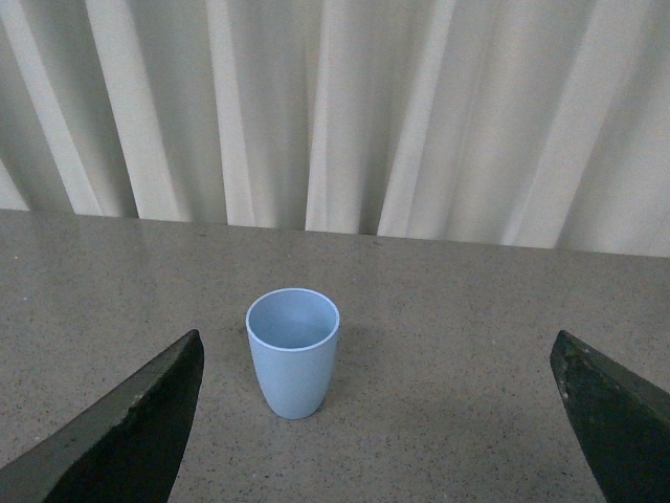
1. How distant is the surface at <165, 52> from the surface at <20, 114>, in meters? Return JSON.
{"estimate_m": 0.285}
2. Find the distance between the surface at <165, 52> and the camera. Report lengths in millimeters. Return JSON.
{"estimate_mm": 560}
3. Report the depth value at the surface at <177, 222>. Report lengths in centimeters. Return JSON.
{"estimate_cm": 71.4}
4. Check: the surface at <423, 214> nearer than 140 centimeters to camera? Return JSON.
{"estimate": true}
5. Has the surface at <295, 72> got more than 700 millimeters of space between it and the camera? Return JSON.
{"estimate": false}
